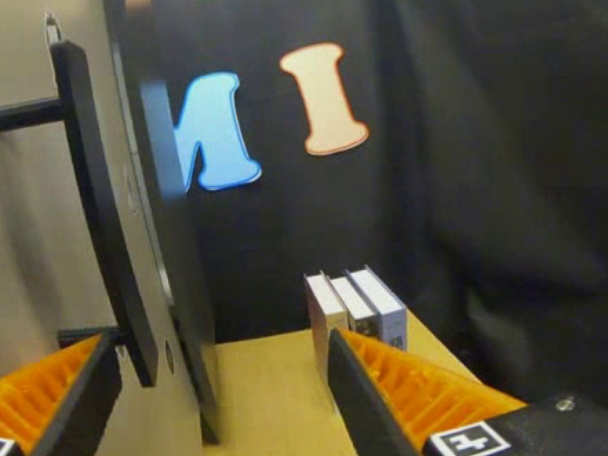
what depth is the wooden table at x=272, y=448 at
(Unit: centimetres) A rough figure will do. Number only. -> 61
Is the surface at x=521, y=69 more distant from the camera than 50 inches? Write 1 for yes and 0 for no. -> 0
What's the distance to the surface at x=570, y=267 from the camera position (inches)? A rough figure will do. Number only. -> 32
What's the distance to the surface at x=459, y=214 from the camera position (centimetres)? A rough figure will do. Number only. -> 106
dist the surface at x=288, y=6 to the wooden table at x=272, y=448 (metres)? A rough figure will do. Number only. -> 1.09
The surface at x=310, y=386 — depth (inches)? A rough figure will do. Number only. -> 30
